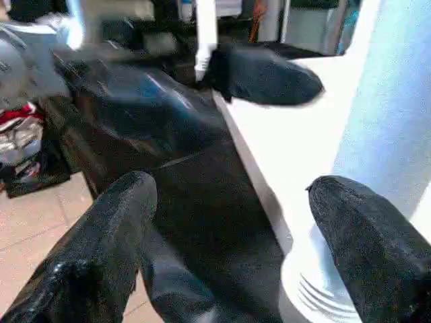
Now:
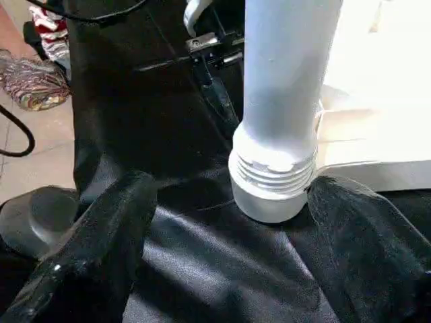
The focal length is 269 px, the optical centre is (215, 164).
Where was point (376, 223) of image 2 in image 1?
on the gripper
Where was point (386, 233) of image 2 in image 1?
on the gripper
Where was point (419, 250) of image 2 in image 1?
on the gripper
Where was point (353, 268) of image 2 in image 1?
on the gripper
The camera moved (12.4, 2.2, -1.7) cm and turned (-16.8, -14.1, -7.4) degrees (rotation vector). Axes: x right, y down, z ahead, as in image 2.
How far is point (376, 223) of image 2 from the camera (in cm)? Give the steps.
In image 1: it moves with the camera, so can't triangulate
Depth by eye ≈ 6.7 cm
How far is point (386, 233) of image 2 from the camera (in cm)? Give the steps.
In image 1: it moves with the camera, so can't triangulate
Depth by eye ≈ 6.4 cm
